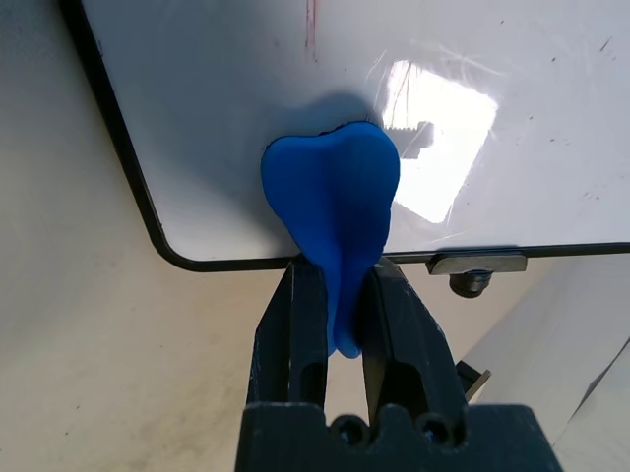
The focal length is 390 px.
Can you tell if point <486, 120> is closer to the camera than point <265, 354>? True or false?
False
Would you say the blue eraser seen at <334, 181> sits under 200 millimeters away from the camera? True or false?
True
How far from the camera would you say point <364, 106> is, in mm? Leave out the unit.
106
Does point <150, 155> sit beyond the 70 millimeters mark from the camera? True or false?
True
